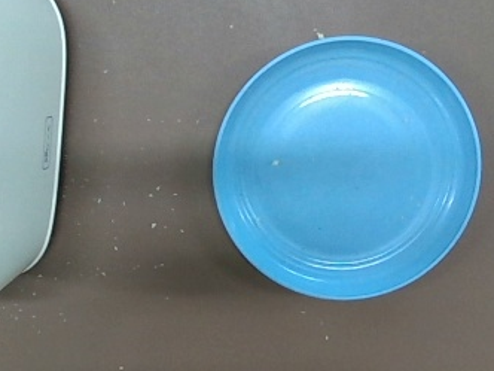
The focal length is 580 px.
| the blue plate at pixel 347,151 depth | 44 cm |
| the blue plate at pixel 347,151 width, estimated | 20 cm |
